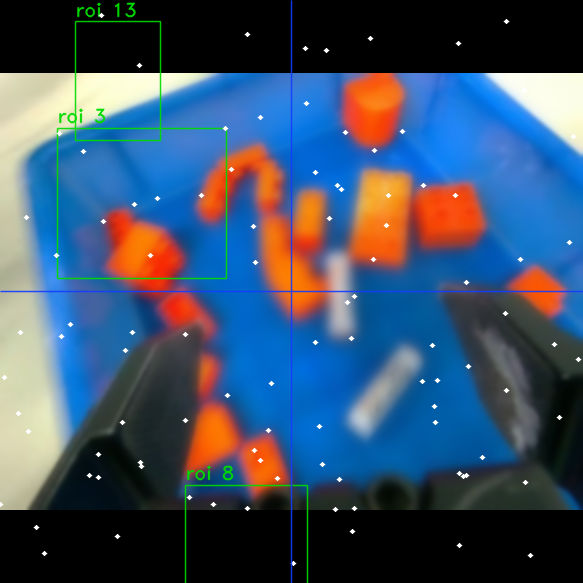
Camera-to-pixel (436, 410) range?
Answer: 17.7 centimeters
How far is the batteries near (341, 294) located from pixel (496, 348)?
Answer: 11.9 centimeters
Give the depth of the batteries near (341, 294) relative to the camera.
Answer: 19.2 centimeters
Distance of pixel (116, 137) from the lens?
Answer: 20.0 centimeters
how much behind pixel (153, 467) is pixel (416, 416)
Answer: 10.8 centimeters
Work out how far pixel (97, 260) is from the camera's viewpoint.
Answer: 18.7 centimeters
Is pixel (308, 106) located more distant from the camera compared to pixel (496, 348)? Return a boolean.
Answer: True
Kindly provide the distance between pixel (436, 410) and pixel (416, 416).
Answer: 1.1 centimeters
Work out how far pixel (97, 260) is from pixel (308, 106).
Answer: 16.0 centimeters
